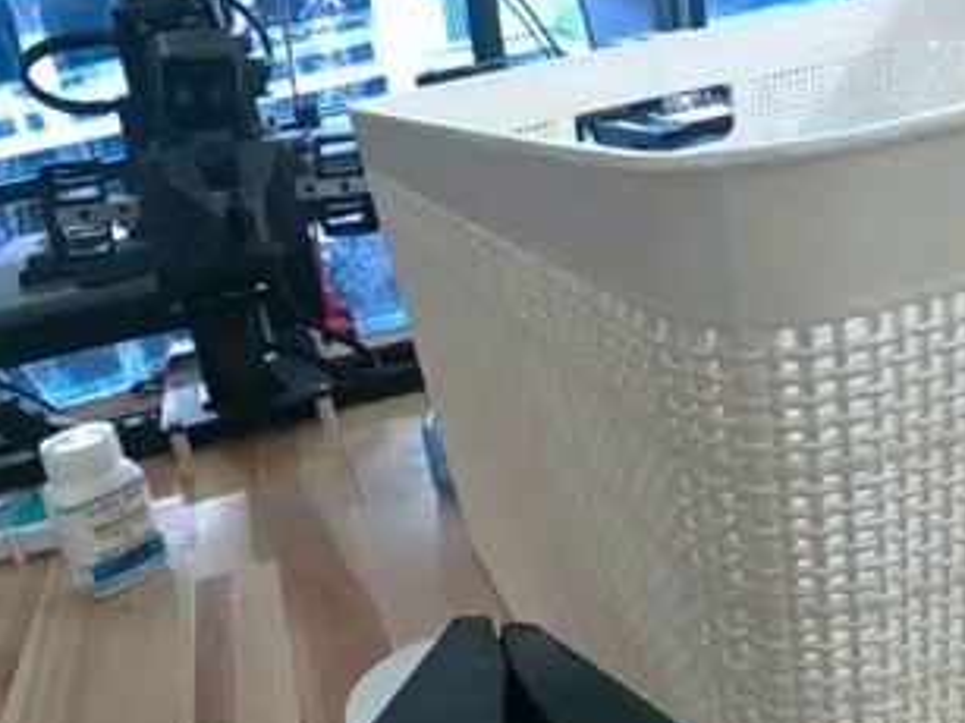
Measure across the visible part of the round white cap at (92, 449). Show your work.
True span ≈ 4.0 cm
Edge pixels: (44, 466), (119, 441)
Apparent span = √((119 - 44)² + (466 - 441)²) = 79 px
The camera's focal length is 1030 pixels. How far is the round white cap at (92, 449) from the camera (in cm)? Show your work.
Distance from the camera = focal length · true span / apparent span = 1030 · 4.0 / 79 = 52.2 cm
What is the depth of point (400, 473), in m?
0.63
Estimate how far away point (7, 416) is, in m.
0.72
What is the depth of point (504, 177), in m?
0.20
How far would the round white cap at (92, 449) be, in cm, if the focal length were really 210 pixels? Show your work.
Distance from the camera = focal length · true span / apparent span = 210 · 4.0 / 79 = 10.6 cm
